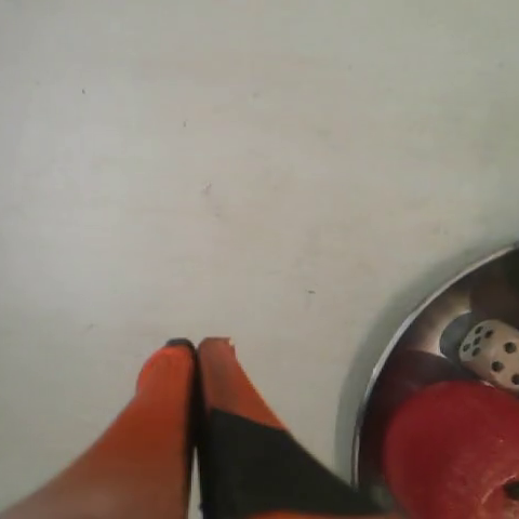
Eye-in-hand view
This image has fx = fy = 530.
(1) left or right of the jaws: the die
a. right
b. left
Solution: a
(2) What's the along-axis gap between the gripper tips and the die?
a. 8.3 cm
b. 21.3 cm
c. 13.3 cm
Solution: c
